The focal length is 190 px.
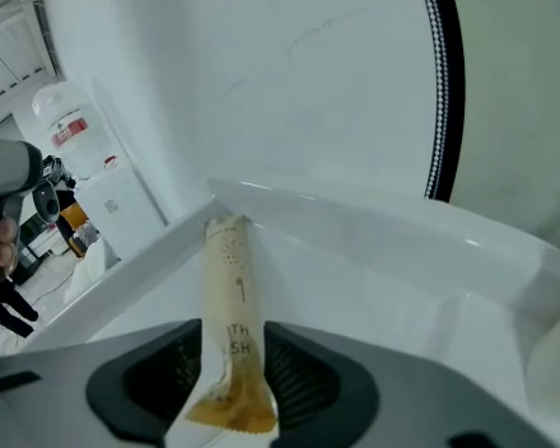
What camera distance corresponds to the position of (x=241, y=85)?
6.12 inches

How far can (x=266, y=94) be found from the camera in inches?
5.81

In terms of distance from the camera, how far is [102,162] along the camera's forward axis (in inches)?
24.10

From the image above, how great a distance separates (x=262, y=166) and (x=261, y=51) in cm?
11.1

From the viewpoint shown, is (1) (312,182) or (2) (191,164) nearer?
(1) (312,182)

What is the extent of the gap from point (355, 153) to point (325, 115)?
0.035m

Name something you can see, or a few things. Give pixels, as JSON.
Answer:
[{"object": "toothbrush packet", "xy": [227, 288]}]

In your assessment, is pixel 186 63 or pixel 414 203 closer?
pixel 414 203

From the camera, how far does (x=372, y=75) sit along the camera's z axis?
9.5 centimetres

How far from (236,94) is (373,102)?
127 mm

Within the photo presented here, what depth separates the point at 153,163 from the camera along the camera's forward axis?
492mm

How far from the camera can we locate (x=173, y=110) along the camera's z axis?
0.250m

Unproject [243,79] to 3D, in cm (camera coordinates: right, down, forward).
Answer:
(-2.8, -13.1, 14.9)

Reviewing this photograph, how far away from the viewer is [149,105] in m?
0.289

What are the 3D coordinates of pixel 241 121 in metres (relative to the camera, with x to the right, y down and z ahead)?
(-0.037, -0.107, 0.185)

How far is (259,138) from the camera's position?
7.27 inches

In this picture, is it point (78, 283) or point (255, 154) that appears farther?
point (78, 283)

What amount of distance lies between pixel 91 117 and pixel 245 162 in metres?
0.885
